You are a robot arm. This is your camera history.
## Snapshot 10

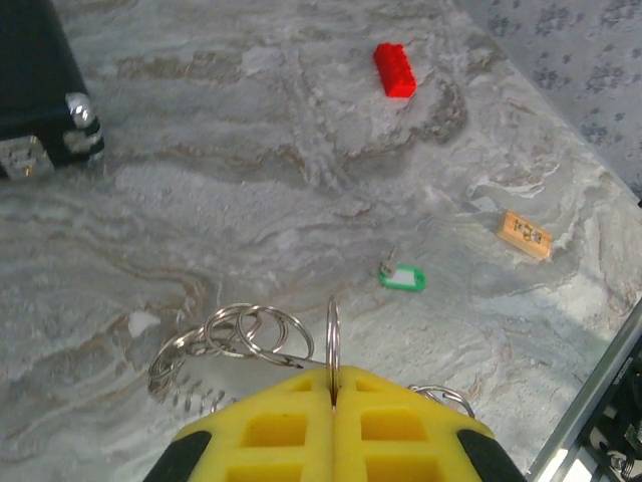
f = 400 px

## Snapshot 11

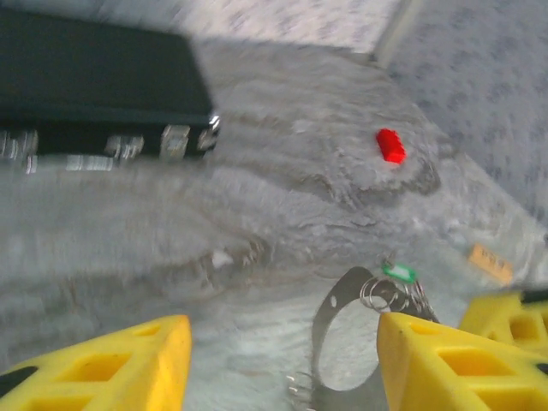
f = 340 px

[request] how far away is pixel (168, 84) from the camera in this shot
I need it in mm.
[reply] 384 millimeters
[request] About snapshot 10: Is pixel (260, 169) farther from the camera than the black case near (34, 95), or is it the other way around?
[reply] pixel (260, 169)
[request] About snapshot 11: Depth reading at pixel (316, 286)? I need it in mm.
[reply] 367 millimeters
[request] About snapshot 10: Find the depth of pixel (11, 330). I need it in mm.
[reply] 262 millimeters
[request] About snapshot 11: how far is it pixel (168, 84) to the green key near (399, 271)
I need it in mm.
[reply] 357 millimeters
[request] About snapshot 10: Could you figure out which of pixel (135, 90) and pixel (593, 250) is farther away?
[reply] pixel (593, 250)
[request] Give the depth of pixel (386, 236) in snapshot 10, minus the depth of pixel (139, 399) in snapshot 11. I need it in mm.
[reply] 320 millimeters
